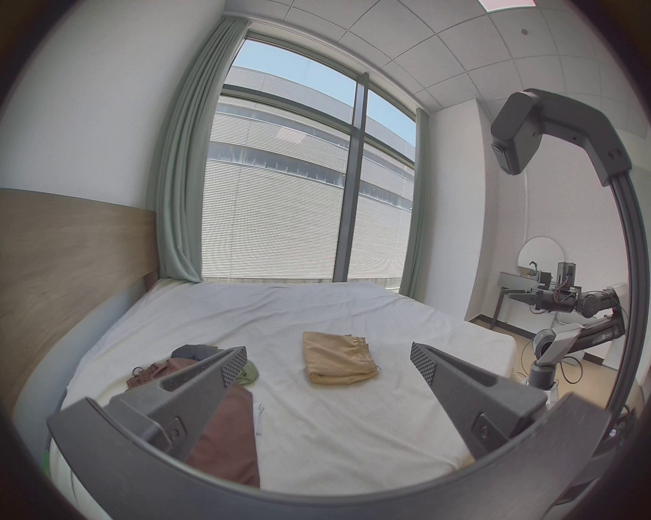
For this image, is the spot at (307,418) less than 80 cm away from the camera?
Yes.
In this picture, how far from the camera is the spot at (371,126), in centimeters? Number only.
178.2
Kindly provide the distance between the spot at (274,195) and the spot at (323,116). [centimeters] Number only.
97.3
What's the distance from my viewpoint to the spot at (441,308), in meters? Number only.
1.878
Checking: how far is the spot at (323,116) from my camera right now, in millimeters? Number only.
1453
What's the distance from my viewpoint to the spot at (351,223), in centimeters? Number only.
172.0
